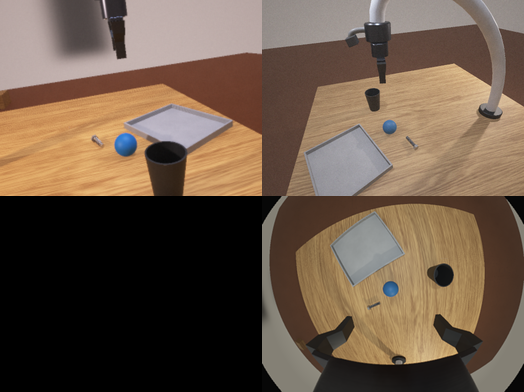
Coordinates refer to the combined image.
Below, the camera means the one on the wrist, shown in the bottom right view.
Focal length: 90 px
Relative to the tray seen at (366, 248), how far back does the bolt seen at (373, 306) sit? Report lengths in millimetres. 52 millimeters.
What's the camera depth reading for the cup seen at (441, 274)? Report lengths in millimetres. 302 millimeters.
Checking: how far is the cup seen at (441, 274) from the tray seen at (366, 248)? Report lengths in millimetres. 299 millimeters.
